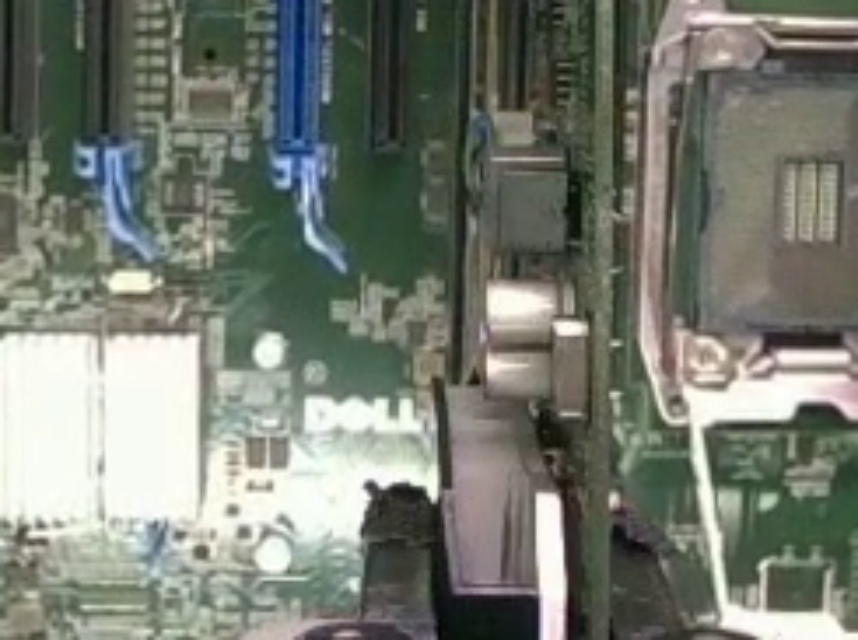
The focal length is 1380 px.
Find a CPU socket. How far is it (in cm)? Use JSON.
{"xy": [807, 257], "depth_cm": 31.2}
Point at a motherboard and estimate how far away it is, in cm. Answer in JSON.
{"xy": [169, 40], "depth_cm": 30.1}
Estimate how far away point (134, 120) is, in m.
0.301
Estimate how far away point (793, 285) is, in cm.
31.2
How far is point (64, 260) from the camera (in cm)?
30.2
